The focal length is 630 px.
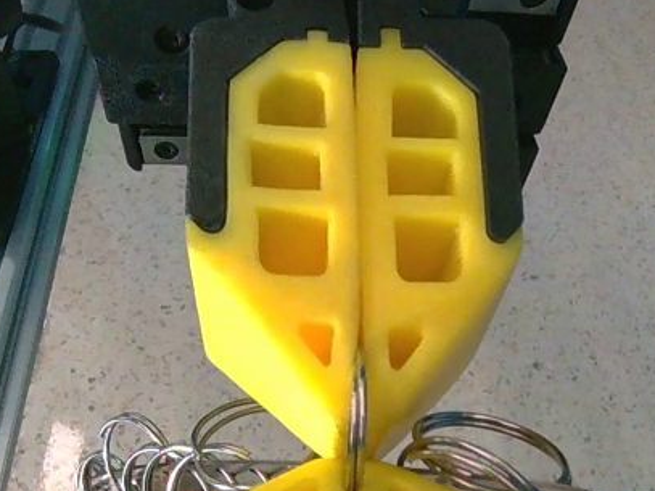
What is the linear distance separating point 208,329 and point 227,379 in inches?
9.91

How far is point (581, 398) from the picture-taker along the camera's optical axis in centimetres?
34.1

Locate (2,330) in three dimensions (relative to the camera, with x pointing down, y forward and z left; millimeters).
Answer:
(48, 359, 185)

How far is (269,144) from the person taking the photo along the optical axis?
3.81 inches

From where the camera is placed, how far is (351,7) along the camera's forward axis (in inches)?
4.56

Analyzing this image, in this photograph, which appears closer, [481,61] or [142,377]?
[481,61]

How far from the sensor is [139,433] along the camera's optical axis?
324 millimetres

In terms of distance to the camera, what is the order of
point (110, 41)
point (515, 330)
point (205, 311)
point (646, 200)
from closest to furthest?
1. point (205, 311)
2. point (110, 41)
3. point (515, 330)
4. point (646, 200)

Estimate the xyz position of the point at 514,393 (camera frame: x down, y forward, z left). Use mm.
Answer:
(81, 342, -103)

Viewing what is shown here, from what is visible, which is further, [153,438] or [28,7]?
[28,7]

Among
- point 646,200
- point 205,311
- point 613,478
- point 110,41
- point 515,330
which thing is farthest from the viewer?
point 646,200

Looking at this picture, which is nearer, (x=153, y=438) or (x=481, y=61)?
(x=481, y=61)

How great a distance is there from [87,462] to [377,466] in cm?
26.4

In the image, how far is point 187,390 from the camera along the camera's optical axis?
0.338 m

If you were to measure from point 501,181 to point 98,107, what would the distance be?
1.486ft

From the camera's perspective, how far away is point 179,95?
13.6cm

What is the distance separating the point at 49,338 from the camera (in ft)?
1.171

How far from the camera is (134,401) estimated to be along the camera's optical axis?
333mm

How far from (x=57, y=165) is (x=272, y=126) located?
0.399 meters

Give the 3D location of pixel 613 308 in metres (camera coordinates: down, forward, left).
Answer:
(0.038, 0.381, -0.176)

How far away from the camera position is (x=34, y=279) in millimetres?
386

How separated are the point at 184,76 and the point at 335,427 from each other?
0.081 metres

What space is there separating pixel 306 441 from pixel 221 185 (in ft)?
0.131
